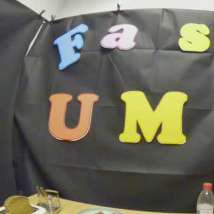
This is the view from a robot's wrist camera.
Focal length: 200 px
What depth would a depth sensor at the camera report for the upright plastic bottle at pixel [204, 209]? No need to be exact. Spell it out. Fifty-one centimetres
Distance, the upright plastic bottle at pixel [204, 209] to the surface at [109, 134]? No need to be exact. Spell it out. Sixty-seven centimetres
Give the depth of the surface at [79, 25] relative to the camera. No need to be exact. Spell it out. One hundred thirty-nine centimetres
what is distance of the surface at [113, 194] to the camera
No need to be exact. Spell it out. Ninety-five centimetres
